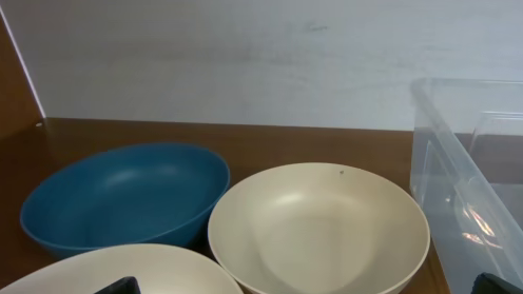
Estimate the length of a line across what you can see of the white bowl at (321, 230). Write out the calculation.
Real span ≈ 18.4 cm
Opposite edges: (210, 242), (429, 242)
Span in pixels = 429 - 210 = 219 px
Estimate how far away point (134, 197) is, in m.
0.422
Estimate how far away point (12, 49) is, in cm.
58.4
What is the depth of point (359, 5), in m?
0.523
